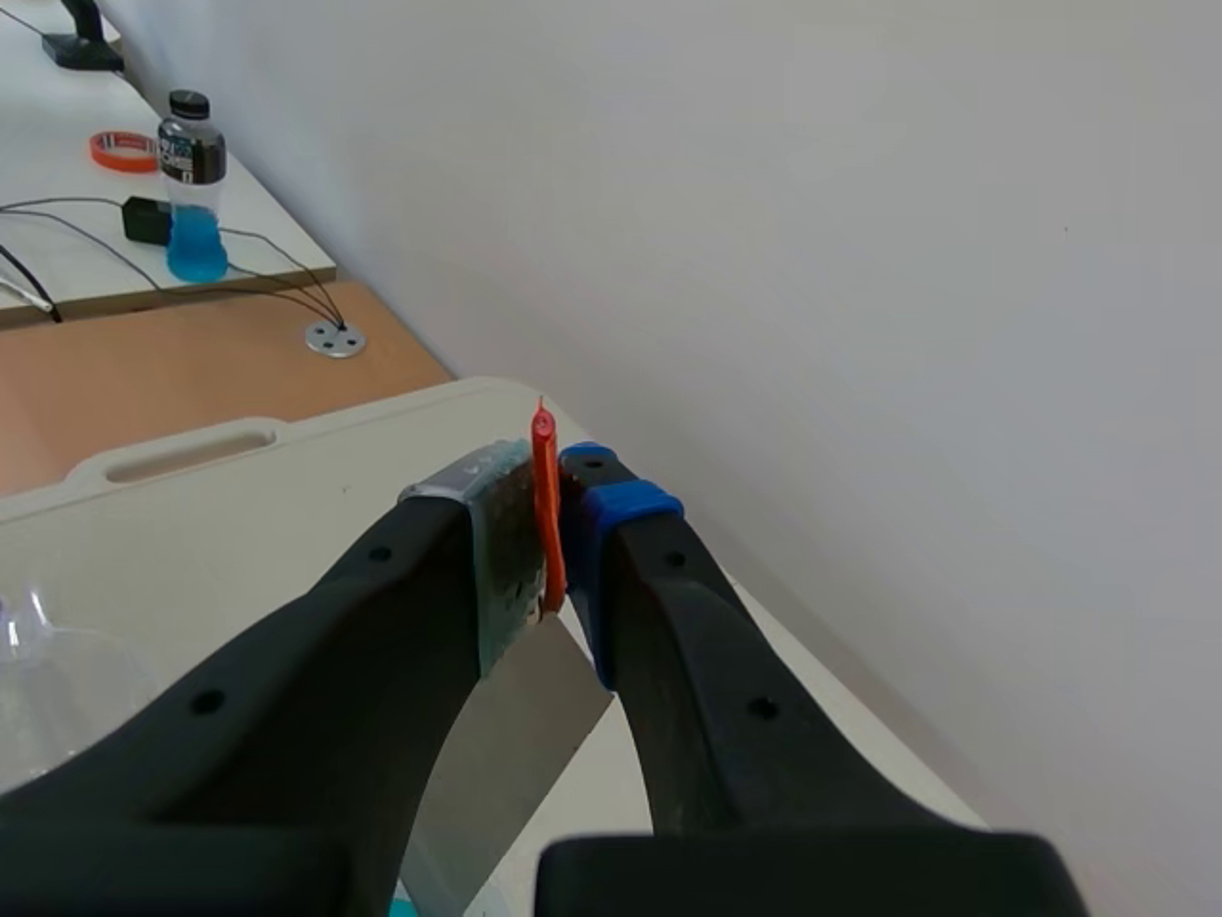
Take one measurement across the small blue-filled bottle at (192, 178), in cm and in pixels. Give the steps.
Actual size ≈ 22.4 cm
Endpoints: (192, 92), (192, 281)
Size in pixels = 281 - 92 = 189 px
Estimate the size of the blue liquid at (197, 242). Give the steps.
Actual size ≈ 9.0 cm
Endpoints: (197, 207), (197, 281)
Size in pixels = 281 - 207 = 74 px
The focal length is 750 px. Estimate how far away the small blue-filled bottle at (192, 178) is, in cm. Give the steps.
Depth = focal length × actual size / size in pixels = 750 × 22.4 / 189 = 88.9 cm
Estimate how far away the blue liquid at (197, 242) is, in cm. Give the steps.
Depth = focal length × actual size / size in pixels = 750 × 9.0 / 74 = 91.2 cm
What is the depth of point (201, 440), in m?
0.502
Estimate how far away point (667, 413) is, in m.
0.746
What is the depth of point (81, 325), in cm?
82.4
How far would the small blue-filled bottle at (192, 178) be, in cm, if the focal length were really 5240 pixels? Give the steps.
Depth = focal length × actual size / size in pixels = 5240 × 22.4 / 189 = 621.0 cm
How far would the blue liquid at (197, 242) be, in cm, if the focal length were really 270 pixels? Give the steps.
Depth = focal length × actual size / size in pixels = 270 × 9.0 / 74 = 32.8 cm
